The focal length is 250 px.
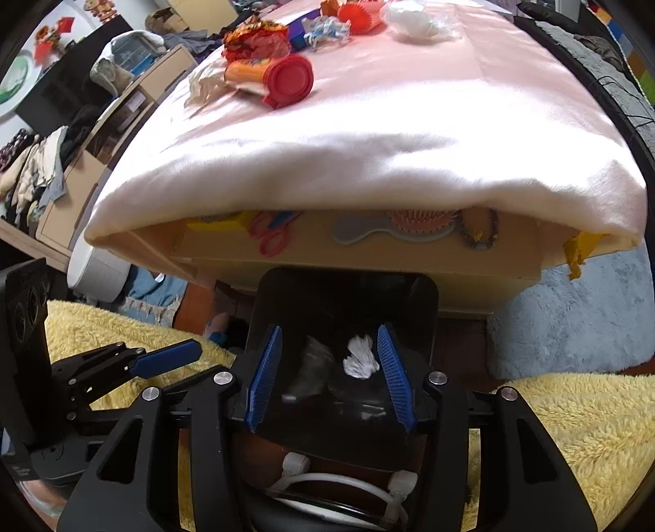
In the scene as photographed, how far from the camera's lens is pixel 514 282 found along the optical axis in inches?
8.07

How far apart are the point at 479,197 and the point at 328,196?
0.067 m

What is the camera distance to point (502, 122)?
0.248 ft

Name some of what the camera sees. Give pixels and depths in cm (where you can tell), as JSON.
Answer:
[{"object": "crumpled white paper ball", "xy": [360, 357]}, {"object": "red cap", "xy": [270, 77], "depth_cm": 11.0}, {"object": "yellow rug", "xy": [573, 413]}, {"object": "white wad", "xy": [413, 16]}, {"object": "pink-covered bench", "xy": [368, 122], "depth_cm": 9.8}]

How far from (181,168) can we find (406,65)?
0.528 feet

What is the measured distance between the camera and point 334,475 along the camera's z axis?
0.306 meters

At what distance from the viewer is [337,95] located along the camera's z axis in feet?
0.366

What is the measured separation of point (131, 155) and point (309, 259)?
277mm

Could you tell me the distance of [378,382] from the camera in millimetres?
389

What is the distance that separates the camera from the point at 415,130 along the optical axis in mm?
90

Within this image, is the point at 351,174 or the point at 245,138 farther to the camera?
the point at 245,138

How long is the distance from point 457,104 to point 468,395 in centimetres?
12.0

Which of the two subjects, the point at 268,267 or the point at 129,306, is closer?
the point at 268,267

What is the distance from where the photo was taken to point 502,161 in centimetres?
7.5

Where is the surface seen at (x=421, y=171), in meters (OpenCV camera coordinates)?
(0.038, -0.039, 0.091)

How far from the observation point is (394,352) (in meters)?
0.095

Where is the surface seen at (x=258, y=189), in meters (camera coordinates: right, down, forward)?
(-0.036, -0.043, 0.126)

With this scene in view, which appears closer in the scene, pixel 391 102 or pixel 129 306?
pixel 391 102
